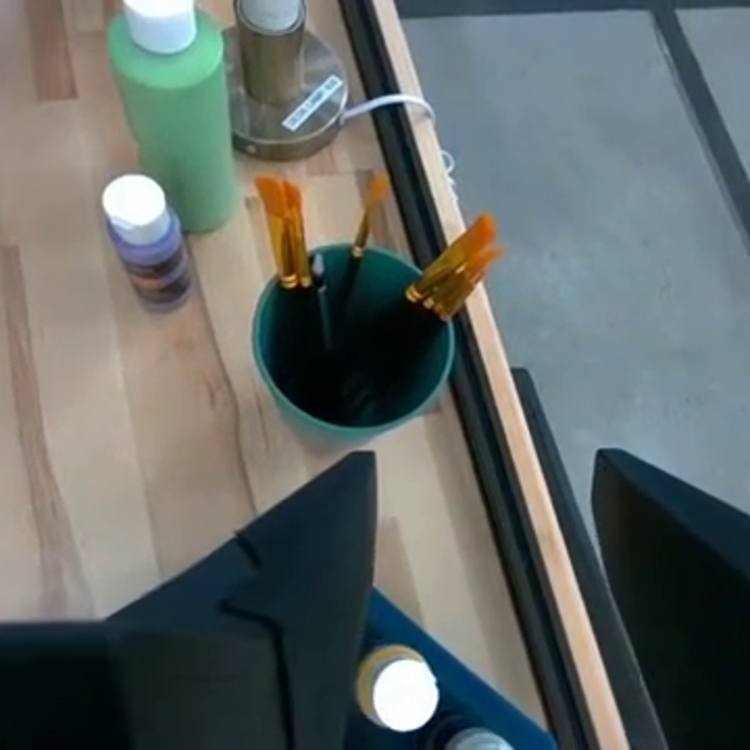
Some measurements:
Question: Could you say whether the round teal cup or the taller green bottle located at 180,115 is closer to the end effector tips?
Answer: The round teal cup

Question: What's the left-right and up-down distance between where the gripper is pointing and the small purple bottle located at 146,234?
Answer: Left by 0.148m, up by 0.004m

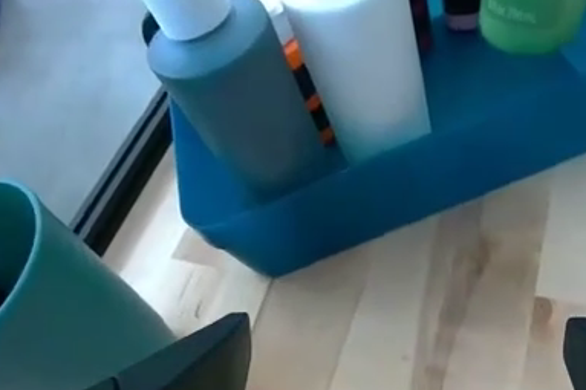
Question: What's the left-right and up-down distance between where the gripper is pointing and the grey bottle located at 230,92?
Answer: Left by 0.060m, up by 0.047m

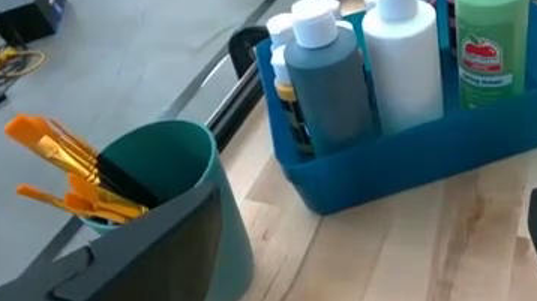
Question: What's the left-right and up-down distance between where the gripper is pointing and the green bottle located at 492,27?
Answer: Right by 0.096m, up by 0.004m

